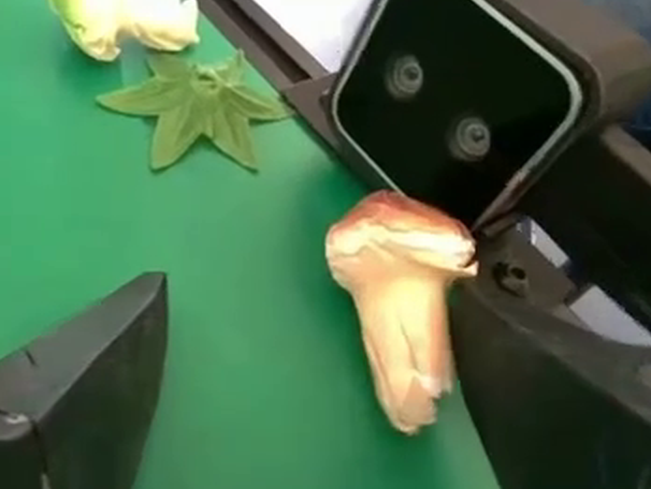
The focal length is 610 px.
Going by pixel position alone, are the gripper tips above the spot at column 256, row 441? yes
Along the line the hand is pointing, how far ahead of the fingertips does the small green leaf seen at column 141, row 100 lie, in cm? roughly 4.7 cm
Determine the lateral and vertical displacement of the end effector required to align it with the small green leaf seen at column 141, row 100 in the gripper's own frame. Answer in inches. 1.5 in left, 1.1 in up
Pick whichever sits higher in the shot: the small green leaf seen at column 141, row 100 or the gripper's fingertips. the small green leaf seen at column 141, row 100
